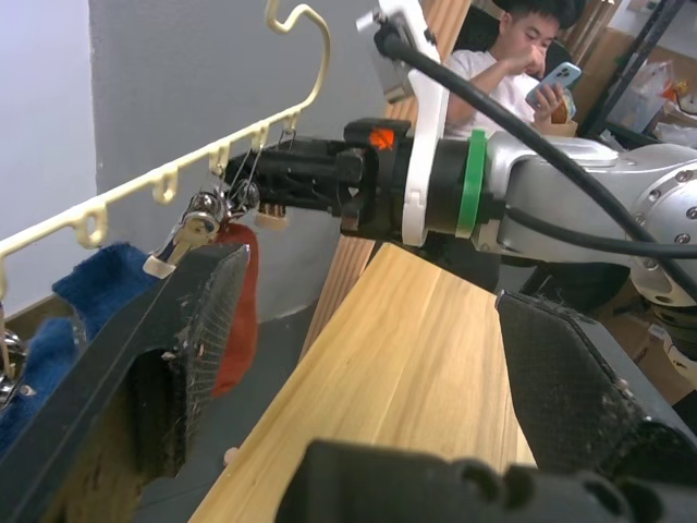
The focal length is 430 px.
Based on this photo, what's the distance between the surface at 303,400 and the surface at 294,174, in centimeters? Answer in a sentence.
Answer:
From the surface at 303,400 to the surface at 294,174 it is 26 centimeters.
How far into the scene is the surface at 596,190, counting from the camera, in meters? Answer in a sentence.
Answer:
The camera is separated from the surface at 596,190 by 0.16 meters.
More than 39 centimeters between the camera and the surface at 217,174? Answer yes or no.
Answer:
No
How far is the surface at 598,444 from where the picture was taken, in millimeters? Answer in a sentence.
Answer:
Along the camera's viewing axis, the surface at 598,444 is 69 millimeters out.
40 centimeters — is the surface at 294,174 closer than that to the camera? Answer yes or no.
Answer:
Yes
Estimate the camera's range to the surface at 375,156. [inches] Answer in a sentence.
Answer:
In camera coordinates, the surface at 375,156 has a depth of 8 inches.
